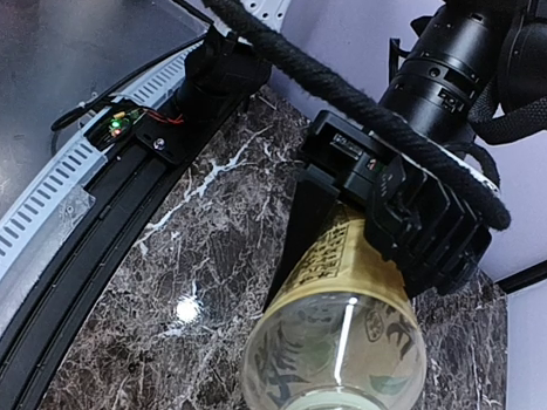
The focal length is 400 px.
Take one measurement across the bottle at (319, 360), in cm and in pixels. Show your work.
Real size ≈ 5.8 cm
Edges: (248, 339), (420, 391)
Apparent size = sqrt((420 - 248)^2 + (391 - 339)^2) = 180 px
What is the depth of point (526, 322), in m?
0.820
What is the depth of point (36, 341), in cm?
28.5
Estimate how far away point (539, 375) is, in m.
0.715
